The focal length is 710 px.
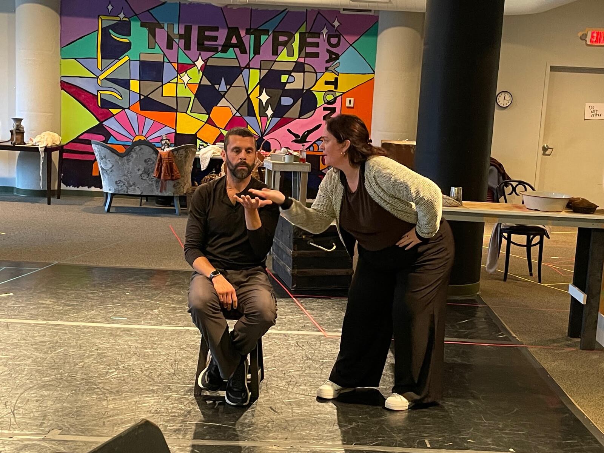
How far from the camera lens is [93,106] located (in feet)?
32.5

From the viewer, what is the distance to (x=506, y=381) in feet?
12.3

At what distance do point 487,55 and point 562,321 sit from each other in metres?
1.96

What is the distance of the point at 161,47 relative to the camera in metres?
9.81

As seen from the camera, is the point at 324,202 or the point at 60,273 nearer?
the point at 324,202

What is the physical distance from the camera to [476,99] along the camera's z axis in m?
5.14

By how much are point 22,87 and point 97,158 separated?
187cm

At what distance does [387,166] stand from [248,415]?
4.12ft

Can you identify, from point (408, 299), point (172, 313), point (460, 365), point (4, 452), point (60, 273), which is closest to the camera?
point (4, 452)

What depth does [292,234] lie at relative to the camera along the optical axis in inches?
210

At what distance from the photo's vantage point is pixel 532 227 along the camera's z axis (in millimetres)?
6027

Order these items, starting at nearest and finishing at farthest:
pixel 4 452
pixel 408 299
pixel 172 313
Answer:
pixel 4 452 < pixel 408 299 < pixel 172 313

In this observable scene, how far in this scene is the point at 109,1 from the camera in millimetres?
9719

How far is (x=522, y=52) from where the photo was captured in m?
9.52

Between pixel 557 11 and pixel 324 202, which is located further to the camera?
pixel 557 11

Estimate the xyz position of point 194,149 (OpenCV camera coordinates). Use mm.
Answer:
(-1308, -940, 8664)

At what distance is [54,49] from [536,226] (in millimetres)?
6784

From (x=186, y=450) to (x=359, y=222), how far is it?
3.97ft

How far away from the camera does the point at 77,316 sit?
14.7 ft

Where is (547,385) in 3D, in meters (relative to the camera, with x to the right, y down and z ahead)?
(1.28, 0.83, 3.72)

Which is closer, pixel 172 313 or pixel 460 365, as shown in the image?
pixel 460 365

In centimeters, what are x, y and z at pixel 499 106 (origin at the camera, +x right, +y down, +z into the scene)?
(267, -163, 962)

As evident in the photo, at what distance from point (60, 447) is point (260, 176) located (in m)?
5.86
